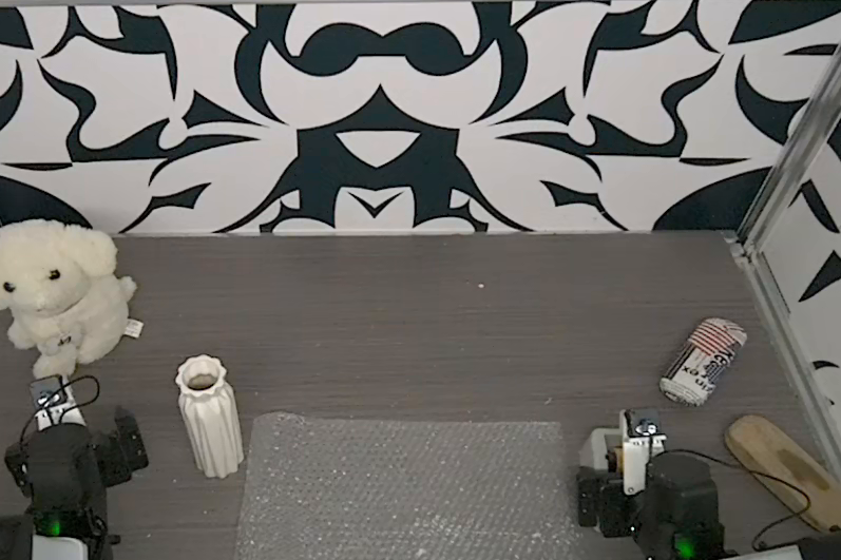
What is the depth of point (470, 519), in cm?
93.7
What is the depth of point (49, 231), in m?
0.94
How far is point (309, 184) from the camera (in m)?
1.20
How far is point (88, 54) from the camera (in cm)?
102.6
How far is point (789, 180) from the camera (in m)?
1.17
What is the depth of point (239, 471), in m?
0.97
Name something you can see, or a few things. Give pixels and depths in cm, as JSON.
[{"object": "tan wooden vase", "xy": [783, 466], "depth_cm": 94.9}, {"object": "white plush dog toy", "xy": [60, 290], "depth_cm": 94.8}]
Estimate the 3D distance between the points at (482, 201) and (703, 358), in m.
0.39
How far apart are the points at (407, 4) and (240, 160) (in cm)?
33.2
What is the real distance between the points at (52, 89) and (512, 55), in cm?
61.1
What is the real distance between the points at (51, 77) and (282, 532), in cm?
66.4
